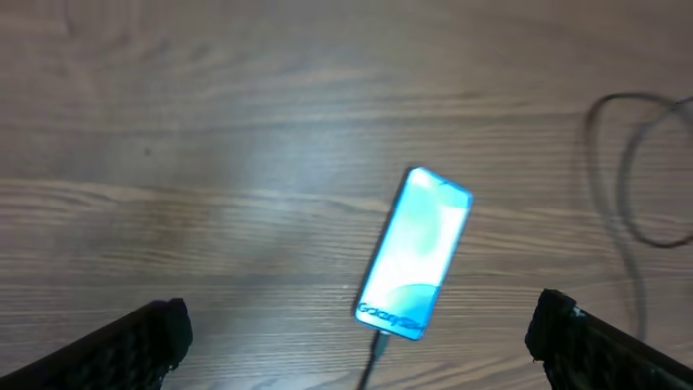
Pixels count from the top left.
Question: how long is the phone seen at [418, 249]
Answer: 15.7 cm

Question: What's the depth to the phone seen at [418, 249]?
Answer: 34.0 cm

